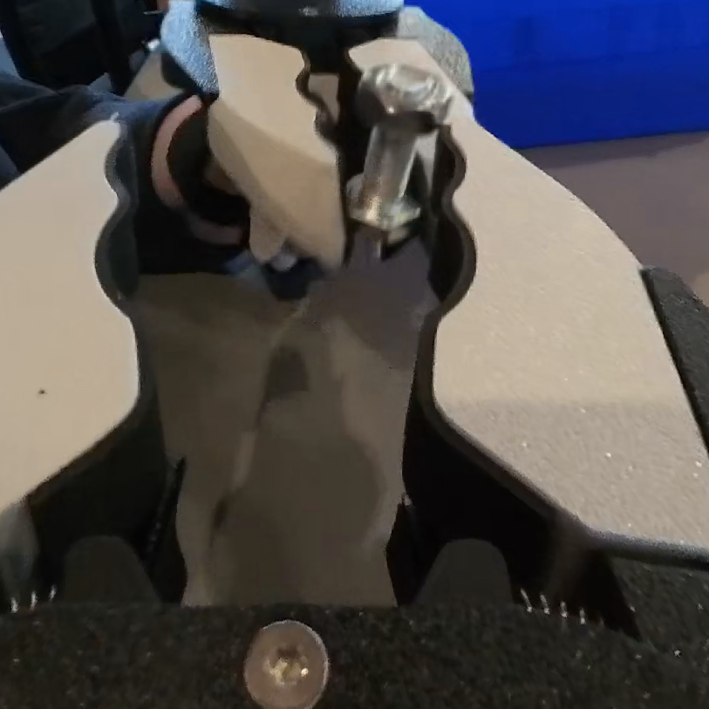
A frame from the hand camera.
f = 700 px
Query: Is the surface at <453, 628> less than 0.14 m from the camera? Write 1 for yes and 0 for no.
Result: 1
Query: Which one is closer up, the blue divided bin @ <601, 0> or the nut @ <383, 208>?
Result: nut
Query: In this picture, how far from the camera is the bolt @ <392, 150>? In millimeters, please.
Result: 138
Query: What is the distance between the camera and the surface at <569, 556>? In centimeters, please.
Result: 6.9
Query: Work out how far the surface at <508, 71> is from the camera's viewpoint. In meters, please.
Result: 0.338
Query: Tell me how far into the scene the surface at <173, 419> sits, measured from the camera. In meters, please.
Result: 0.248
